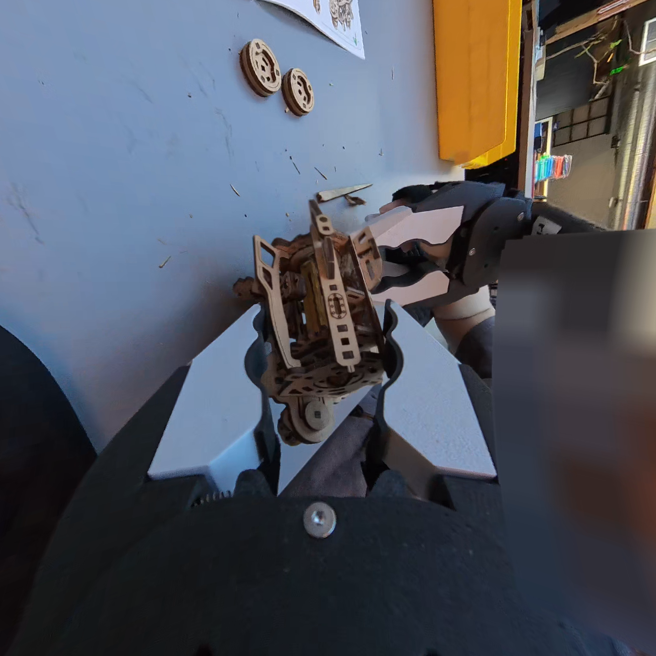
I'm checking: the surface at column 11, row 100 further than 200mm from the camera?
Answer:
No.
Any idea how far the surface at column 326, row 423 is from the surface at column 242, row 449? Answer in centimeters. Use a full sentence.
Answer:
The distance of the surface at column 326, row 423 from the surface at column 242, row 449 is about 9.0cm.
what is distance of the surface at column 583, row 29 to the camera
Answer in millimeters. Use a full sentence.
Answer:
From the viewpoint of this photo, the surface at column 583, row 29 is 4840mm away.
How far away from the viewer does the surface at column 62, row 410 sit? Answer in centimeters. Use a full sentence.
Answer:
Seen from the camera, the surface at column 62, row 410 lies at a depth of 10.2cm.
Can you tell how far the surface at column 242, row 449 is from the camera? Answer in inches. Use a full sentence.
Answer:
Relative to the camera, the surface at column 242, row 449 sits at a depth of 2.7in.
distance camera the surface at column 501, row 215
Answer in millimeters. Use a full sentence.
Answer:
Looking through the camera, the surface at column 501, row 215 is about 204mm away.
